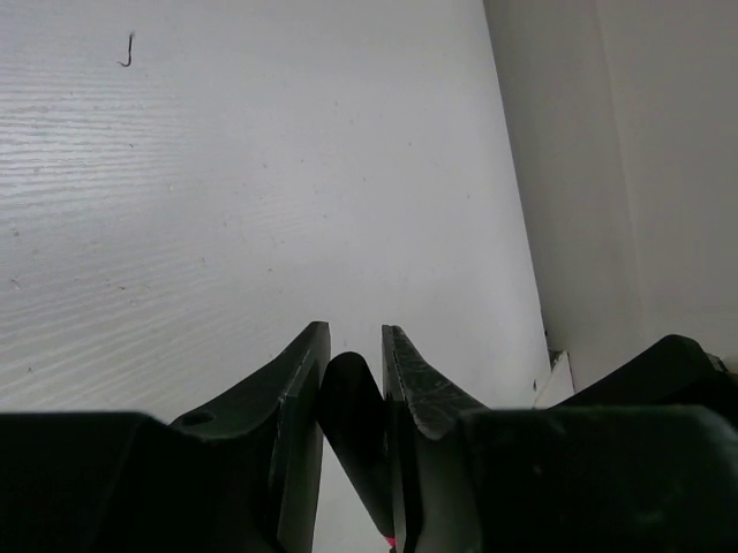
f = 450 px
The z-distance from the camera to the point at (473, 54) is 56 centimetres.
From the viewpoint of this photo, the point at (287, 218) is 29 centimetres away.
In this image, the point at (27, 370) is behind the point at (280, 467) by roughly 9 centimetres.
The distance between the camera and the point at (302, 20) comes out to 31 centimetres.
